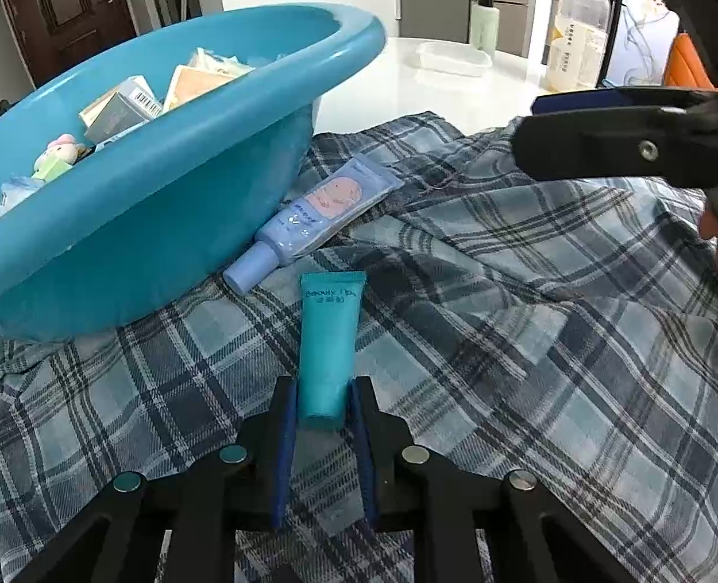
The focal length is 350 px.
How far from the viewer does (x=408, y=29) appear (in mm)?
1494

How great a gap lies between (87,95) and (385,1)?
1.786 metres

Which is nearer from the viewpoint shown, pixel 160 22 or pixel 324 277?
pixel 324 277

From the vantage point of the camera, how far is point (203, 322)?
0.488 feet

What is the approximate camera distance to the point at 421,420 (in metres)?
0.124

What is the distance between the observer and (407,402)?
0.129m

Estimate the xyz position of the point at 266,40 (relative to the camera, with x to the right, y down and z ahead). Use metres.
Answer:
(-0.068, -0.201, 0.222)

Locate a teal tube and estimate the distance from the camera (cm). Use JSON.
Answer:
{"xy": [327, 345], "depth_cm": 12.9}

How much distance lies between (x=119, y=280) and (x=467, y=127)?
26.6 centimetres

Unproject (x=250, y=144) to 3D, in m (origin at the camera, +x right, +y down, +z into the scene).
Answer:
(-0.034, -0.047, 0.102)

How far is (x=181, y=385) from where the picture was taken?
0.431 ft

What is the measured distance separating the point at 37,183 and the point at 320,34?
19.4 cm

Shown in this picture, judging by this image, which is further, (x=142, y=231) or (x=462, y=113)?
(x=462, y=113)

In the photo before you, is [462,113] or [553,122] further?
[462,113]

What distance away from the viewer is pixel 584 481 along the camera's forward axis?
10.2 cm

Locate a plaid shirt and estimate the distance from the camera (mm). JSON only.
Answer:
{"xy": [525, 322], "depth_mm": 128}

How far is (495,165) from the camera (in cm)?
21.3

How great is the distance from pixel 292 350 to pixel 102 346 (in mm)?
98

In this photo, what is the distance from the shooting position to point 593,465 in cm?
10.5
